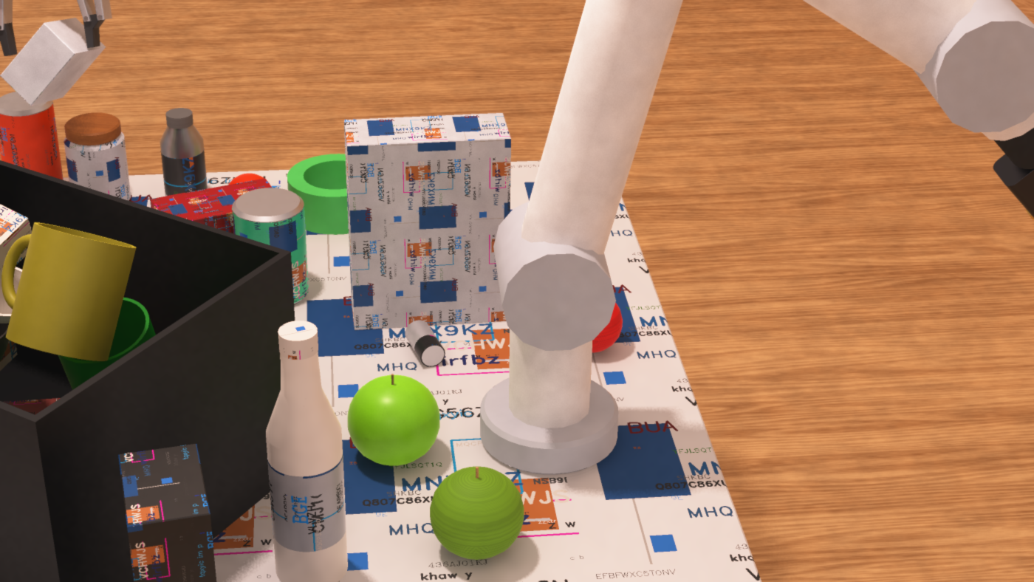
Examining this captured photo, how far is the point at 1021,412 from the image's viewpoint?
2732 mm

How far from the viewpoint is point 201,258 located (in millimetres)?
1494

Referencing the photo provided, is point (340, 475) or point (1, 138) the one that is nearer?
point (340, 475)

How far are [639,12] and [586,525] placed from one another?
1.457 ft

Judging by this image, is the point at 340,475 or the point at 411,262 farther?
the point at 411,262

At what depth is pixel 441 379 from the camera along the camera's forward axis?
5.503ft

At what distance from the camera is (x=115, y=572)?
1348mm

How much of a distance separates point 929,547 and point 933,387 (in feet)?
1.41

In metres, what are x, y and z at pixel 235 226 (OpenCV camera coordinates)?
(-0.290, -0.067, 1.757)

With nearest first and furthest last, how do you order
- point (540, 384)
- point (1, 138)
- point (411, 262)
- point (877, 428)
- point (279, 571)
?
point (279, 571), point (540, 384), point (411, 262), point (1, 138), point (877, 428)

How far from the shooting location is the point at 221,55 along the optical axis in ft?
13.10

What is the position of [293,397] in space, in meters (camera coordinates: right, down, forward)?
(-0.173, 0.083, 1.322)

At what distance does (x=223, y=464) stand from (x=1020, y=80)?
0.73m

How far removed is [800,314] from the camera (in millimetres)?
2992

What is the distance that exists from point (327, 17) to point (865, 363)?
1896 mm

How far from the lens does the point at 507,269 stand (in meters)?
1.47

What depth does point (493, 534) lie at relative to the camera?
1399 millimetres
